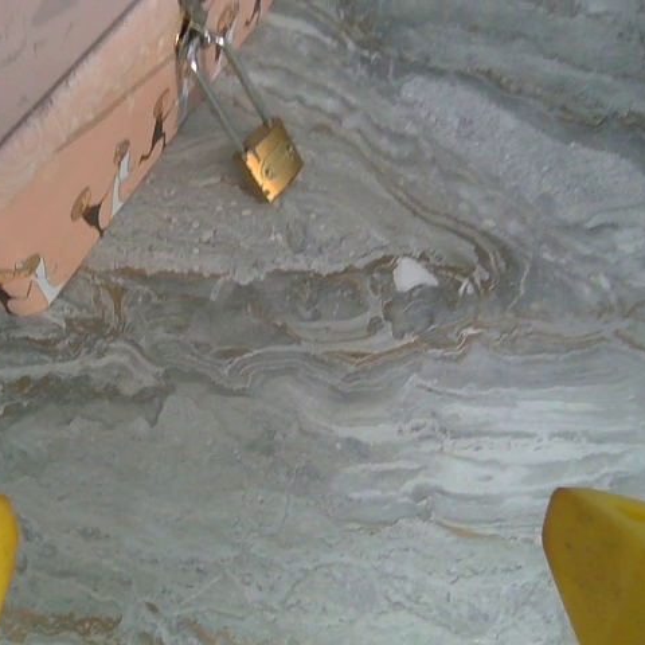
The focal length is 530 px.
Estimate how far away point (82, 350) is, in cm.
20.8
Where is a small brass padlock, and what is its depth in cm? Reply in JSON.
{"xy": [268, 157], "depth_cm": 23.5}
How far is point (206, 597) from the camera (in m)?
0.182
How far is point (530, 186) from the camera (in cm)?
28.2
